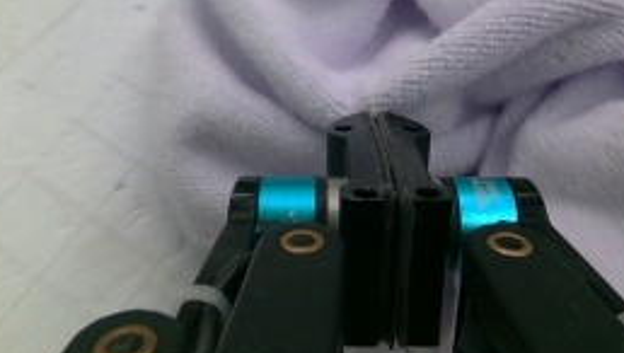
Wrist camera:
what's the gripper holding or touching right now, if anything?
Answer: the jaws are closed with their tips right by the pale purple fabric, but it's hard to tell if they're pinching any of it.
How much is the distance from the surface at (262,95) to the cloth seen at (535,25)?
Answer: 2.6 inches.
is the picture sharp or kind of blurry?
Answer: it's a bit soft and low-res, though the main shapes are still easy to make out.
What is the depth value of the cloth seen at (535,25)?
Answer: 4.2 inches.
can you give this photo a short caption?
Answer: black robot gripper over crumpled lavender fabric
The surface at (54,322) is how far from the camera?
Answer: 5.4 inches.
